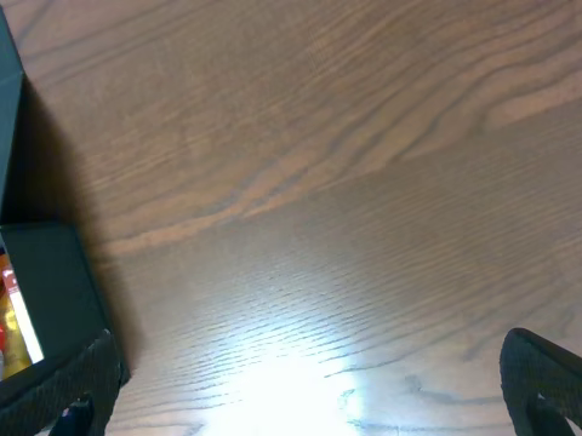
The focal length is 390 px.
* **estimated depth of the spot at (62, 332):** 365 mm
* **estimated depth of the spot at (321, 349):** 362 mm
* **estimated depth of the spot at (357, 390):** 357 mm
